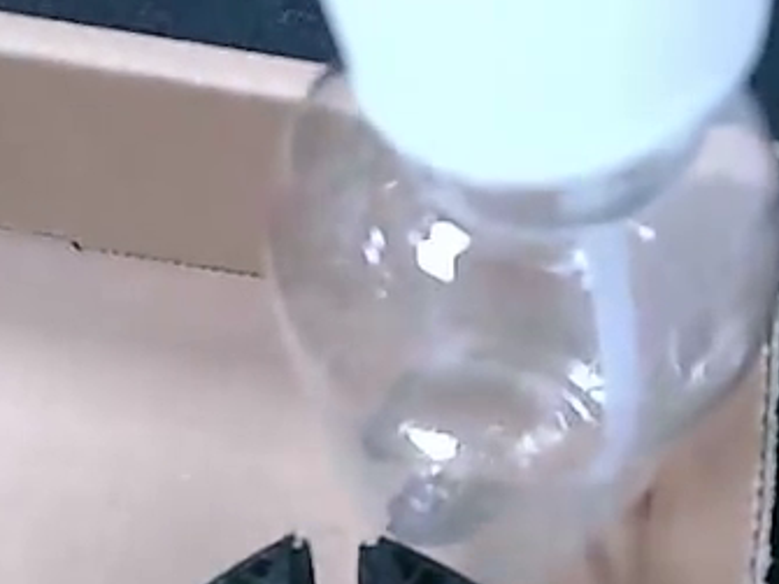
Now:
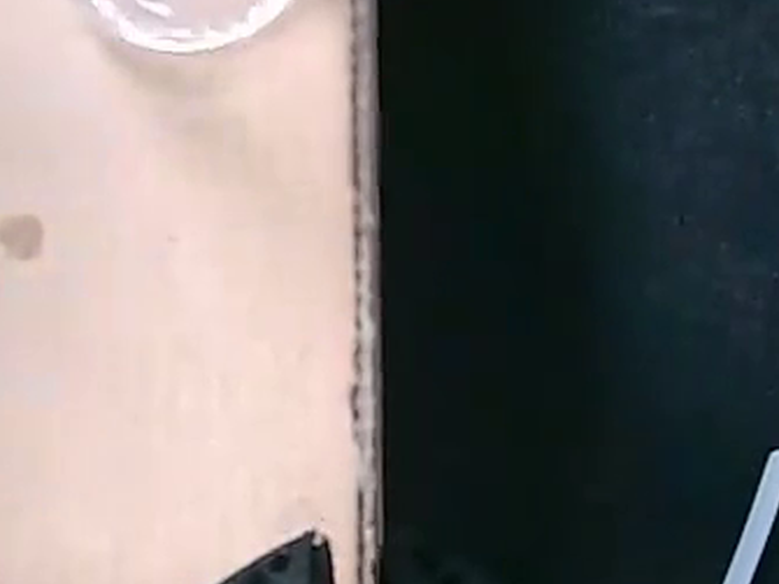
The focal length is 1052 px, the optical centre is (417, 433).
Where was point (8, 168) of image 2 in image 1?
out of view
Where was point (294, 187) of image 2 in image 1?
out of view
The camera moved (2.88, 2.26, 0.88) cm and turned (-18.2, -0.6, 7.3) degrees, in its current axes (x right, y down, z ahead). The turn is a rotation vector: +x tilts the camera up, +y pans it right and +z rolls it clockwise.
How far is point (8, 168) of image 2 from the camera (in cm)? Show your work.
Match in image 1: out of view, so can't triangulate
Depth by eye ~ 13.8 cm
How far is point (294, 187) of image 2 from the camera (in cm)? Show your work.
Match in image 1: out of view, so can't triangulate
Depth by eye ~ 13.5 cm
